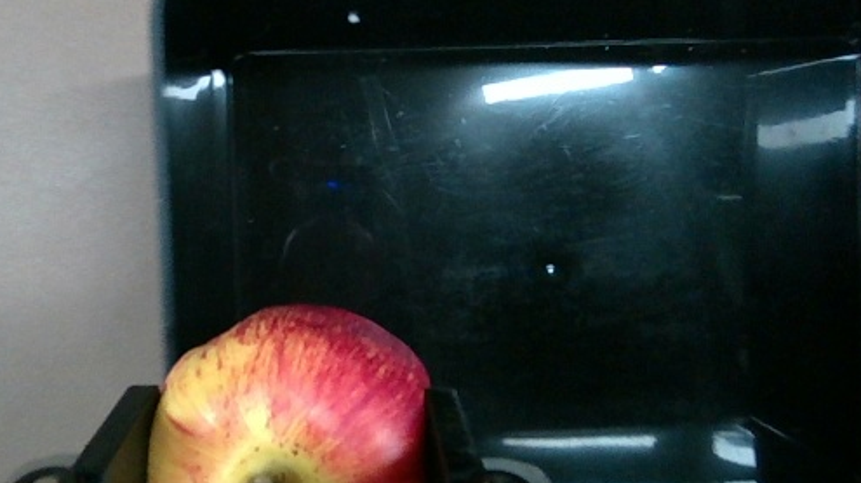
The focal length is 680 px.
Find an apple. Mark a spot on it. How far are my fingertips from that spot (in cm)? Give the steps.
Where the fingertips would meet: pixel (290, 442), depth ~ 16.4 cm
Apple: pixel (286, 445), depth ~ 13.4 cm
Forward = object depth - fingertip depth = 13.4 - 16.4 = -3.0 cm
Right of the fingertips ~ 0.1 cm
Down from the fingertips ~ -1.1 cm
Total distance = sqrt(forward**2 + right**2 + down**2) = sqrt((-3.0)**2 + 0.1**2 + (-1.1)**2) = 3.2 cm
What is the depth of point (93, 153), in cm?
32.4
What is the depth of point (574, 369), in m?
0.318
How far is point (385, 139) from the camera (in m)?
0.319
